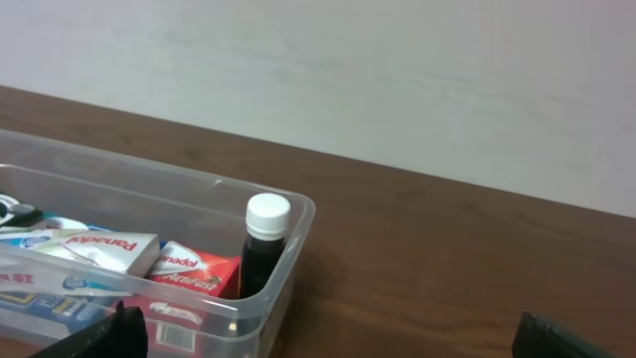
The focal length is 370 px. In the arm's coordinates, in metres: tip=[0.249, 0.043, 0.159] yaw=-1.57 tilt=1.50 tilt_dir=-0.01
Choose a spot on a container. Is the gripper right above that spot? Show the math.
Container: at (124, 193)
Where the gripper would land: below the image
Gap right in the image ≈ -0.183 m
Gap up in the image ≈ 0.237 m
Image right, in the arm's axes = (cos(yaw), sin(yaw)) = (cos(-1.57), sin(-1.57)) = (0.001, -1.000)
Image up, in the arm's axes = (-sin(yaw), cos(yaw)) = (1.000, 0.001)
Move = gap right × image right + gap up × image up = -0.183 × (0.001, -1.000) + 0.237 × (1.000, 0.001) = (0.237, 0.183) m
Goal = tip + move = (0.249, 0.043) + (0.237, 0.183) = (0.486, 0.226) m
Distance to move = √(0.237² + 0.183²) = 0.299 m
Lined up (within 0.02 m)? 0.299 ≥ 0.02, so no
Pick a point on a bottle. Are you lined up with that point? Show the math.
Bottle: at (268, 209)
Where the gripper would land: below the image
Gap right in the image ≈ -0.038 m
Gap up in the image ≈ 0.151 m
Image right, in the arm's axes = (cos(yaw), sin(yaw)) = (cos(-1.57), sin(-1.57)) = (0.001, -1.000)
Image up, in the arm's axes = (-sin(yaw), cos(yaw)) = (1.000, 0.001)
Move = gap right × image right + gap up × image up = -0.038 × (0.001, -1.000) + 0.151 × (1.000, 0.001) = (0.151, 0.038) m
Goal = tip + move = (0.249, 0.043) + (0.151, 0.038) = (0.400, 0.081) m
Distance to move = √(0.151² + 0.038²) = 0.156 m
Lined up (within 0.02 m)? 0.156 ≥ 0.02, so no
